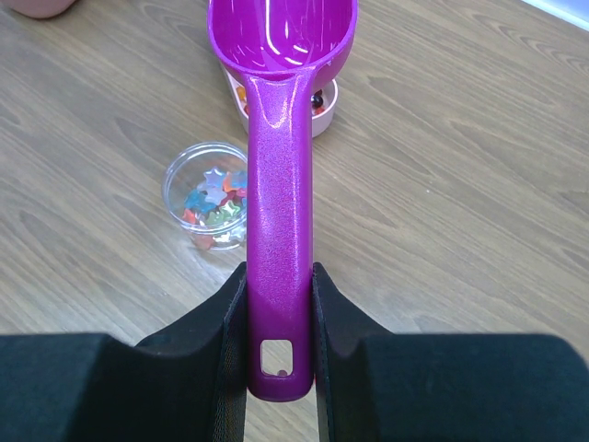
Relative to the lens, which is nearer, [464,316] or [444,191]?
[464,316]

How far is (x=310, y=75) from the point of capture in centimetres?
12.2

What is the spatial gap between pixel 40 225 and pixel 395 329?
356 mm

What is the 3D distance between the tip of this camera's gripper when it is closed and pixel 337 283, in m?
0.197

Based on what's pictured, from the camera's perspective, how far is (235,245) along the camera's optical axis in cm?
34.8

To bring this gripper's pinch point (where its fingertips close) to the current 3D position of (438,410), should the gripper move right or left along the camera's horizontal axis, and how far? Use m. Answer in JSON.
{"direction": "right", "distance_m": 0.018}

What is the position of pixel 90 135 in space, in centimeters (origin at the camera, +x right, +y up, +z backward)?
(-22.5, 9.5, -39.1)

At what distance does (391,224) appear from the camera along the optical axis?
0.359 meters

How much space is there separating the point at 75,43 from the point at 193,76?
16.0 cm

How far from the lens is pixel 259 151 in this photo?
12.0 centimetres

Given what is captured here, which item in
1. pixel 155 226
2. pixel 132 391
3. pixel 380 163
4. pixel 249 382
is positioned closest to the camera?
pixel 132 391

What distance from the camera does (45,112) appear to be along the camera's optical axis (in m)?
0.400

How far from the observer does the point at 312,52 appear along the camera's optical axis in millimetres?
157

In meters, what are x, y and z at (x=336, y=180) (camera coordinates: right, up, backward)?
(0.041, 0.044, -0.376)

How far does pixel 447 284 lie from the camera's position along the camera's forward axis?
338mm

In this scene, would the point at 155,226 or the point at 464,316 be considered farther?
the point at 155,226

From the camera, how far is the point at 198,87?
1.364 ft

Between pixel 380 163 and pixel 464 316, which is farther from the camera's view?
pixel 380 163

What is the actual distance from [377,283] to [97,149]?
0.323 meters

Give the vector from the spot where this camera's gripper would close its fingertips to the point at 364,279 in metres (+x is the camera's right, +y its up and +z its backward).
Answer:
(0.070, -0.033, -0.190)

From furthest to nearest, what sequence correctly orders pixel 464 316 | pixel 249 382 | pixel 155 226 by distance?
pixel 155 226 → pixel 464 316 → pixel 249 382

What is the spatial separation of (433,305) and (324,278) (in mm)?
242

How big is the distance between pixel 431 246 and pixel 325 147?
0.149 metres

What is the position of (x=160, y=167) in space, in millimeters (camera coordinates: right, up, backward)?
(-143, 59, -378)

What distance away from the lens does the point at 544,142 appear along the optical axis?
1.302 feet

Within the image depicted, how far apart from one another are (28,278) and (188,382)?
1.203 feet

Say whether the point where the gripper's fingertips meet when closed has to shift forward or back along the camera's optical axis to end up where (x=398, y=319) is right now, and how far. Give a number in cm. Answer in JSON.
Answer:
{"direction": "forward", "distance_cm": 17.7}
